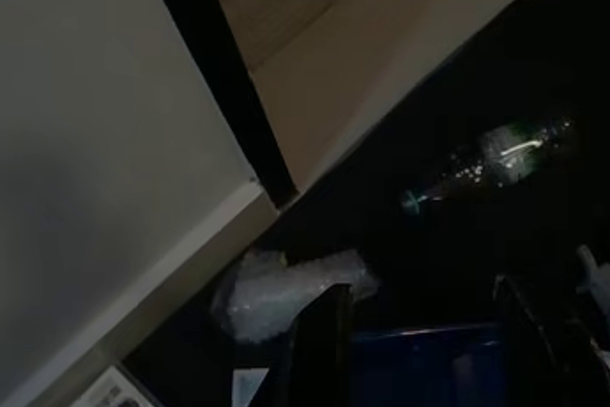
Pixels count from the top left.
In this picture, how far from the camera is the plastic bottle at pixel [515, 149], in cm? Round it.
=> Approx. 70 cm.
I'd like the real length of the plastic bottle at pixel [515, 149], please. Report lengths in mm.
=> Approx. 185 mm.
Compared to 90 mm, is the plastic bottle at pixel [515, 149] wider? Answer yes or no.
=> No.
